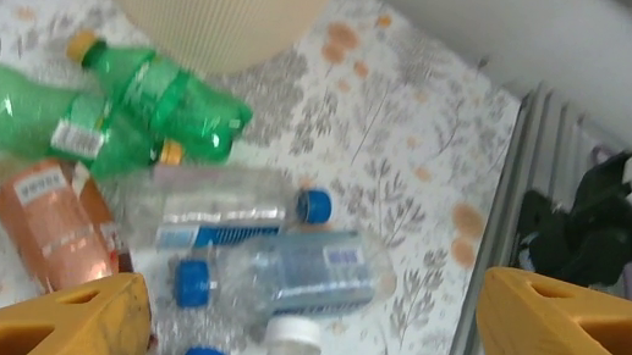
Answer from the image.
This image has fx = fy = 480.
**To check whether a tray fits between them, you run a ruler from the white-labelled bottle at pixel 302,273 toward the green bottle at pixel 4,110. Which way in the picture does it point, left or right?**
left

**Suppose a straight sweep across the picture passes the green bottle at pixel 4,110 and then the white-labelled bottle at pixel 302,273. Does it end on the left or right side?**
right

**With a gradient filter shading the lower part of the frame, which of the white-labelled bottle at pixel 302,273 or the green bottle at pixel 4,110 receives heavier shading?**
the white-labelled bottle

